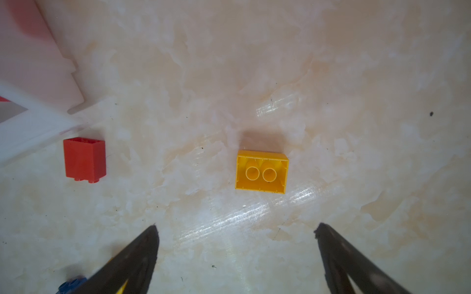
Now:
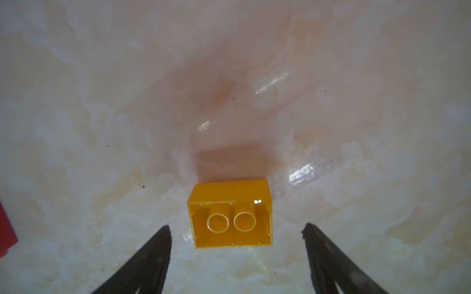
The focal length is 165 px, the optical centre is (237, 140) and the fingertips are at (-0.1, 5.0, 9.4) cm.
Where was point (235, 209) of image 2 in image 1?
[264, 165]
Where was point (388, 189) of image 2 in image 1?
[363, 175]
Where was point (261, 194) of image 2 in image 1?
[282, 157]
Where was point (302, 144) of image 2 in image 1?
[310, 135]
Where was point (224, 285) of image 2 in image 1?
[241, 234]
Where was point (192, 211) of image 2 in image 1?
[238, 161]
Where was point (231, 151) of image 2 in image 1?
[264, 132]
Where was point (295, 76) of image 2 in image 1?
[310, 92]
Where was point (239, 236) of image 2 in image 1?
[264, 184]
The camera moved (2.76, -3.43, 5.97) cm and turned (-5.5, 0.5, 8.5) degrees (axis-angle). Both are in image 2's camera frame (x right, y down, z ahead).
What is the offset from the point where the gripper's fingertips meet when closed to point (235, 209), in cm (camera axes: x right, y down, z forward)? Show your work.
Match in image 1: (264, 165)
Lens distortion: small
With the camera's turn undone = (264, 165) rotated by (5.5, -0.5, -8.5) degrees = (264, 145)
Shift in y = 145 - 209 = -64 px
Pixels from centre = 145 - 140 = 5 px
Depth = (focal length × move down - pixels from centre × move ahead) / shift = (165 × (-3.43) - 5 × 5.97) / (-64) = (-565.95 - 29.85) / (-64) = -595.8 / (-64) = 9.3 cm
Right of the camera ≈ -0.1 cm
Down from the camera ≈ 3.7 cm
Offset = (right, down, depth) - fingertips = (-0.1, 3.7, 9.3) - (-0.1, 5.0, 9.4) = (0.0, -1.3, -0.1) cm
Is that point where the fingertips would close? maybe
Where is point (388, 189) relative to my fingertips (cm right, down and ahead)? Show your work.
Match in image 1: (363, 175)
Lens distortion: small
With the camera's turn undone = (363, 175) rotated by (5.5, -0.5, -8.5) degrees = (362, 140)
Shift in y = 140 - 189 = -49 px
Pixels from centre = 140 - 140 = 0 px
Depth = (focal length × move down - pixels from centre × move ahead) / shift = (165 × (-3.43) - 0 × 5.97) / (-49) = (-565.95 - 0) / (-49) = -565.95 / (-49) = 11.6 cm
Right of the camera = (x - centre x) × depth / focal length = (388 - 237) × 11.6 / 165 = 10.6 cm
Down from the camera = (y - centre y) × depth / focal length = (189 - 140) × 11.6 / 165 = 3.4 cm
Offset = (right, down, depth) - fingertips = (10.6, 3.4, 11.6) - (-0.1, 5.0, 9.4) = (10.7, -1.6, 2.2) cm
Is that point where the fingertips would close? no
